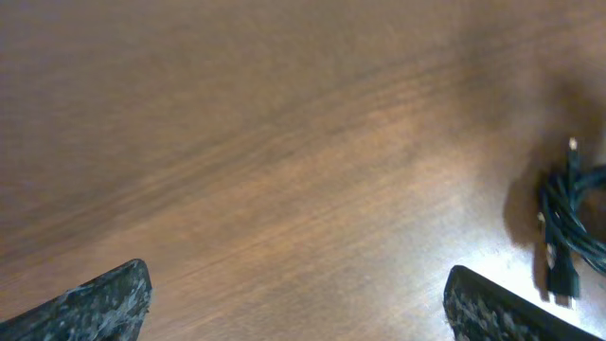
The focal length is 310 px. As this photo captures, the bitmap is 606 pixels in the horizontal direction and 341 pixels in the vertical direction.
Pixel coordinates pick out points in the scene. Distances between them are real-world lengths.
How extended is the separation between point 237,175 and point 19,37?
24.7cm

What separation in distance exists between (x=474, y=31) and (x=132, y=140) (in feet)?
1.225

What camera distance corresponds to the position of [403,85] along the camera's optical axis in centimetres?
31.5

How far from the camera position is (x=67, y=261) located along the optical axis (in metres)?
0.250

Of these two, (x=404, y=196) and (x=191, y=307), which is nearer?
(x=191, y=307)

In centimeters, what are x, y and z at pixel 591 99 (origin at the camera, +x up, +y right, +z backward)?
(7.8, 31.4, -33.2)

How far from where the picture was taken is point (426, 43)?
32.9 cm

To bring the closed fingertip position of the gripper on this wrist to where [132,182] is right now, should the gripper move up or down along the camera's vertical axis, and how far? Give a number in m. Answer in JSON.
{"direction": "up", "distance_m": 0.024}

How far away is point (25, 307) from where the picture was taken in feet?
0.789

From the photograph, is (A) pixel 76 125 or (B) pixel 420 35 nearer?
(A) pixel 76 125

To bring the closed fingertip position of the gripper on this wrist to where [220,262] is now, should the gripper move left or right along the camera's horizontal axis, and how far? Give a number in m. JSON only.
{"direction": "left", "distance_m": 0.070}

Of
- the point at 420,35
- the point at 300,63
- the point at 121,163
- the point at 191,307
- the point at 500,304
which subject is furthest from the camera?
the point at 420,35

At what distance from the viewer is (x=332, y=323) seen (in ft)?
0.847

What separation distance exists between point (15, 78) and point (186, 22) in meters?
0.162

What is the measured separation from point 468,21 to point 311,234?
29.3 centimetres

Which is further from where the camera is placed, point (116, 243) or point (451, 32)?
point (451, 32)

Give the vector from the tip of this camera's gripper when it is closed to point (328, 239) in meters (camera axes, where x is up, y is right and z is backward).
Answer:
(-0.027, 0.023, -0.179)

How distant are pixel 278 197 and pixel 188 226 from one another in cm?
8.2

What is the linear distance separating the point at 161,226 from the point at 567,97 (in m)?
0.434

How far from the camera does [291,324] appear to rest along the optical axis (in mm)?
255

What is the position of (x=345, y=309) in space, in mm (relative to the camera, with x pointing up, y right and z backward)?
(-118, 35, -262)

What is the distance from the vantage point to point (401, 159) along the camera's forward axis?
0.297 m

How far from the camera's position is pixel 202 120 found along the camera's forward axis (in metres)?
0.287

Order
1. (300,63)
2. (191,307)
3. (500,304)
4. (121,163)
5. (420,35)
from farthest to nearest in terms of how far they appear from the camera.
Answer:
(420,35) > (300,63) > (121,163) > (191,307) > (500,304)

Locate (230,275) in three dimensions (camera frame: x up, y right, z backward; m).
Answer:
(-0.088, -0.062, -0.260)

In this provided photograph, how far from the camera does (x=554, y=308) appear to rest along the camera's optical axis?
0.908ft

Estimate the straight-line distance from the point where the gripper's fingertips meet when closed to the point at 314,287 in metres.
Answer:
0.181
